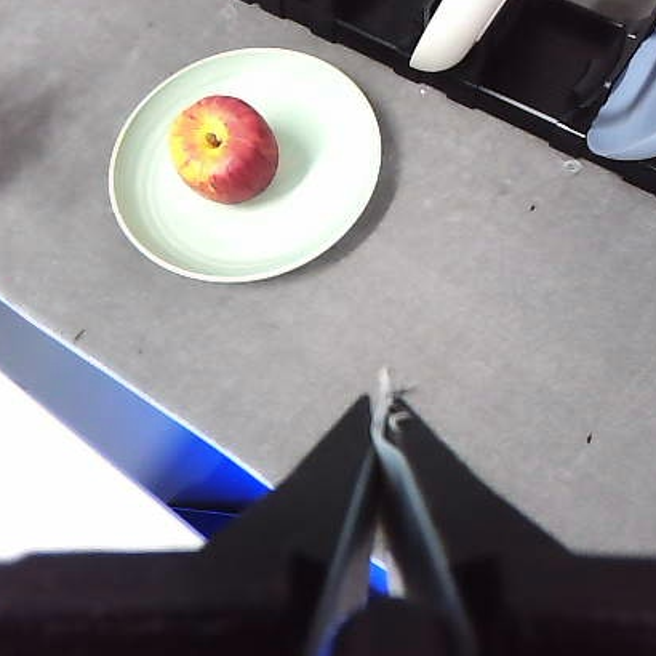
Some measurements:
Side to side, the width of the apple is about 8 centimetres.
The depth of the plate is 54 centimetres.
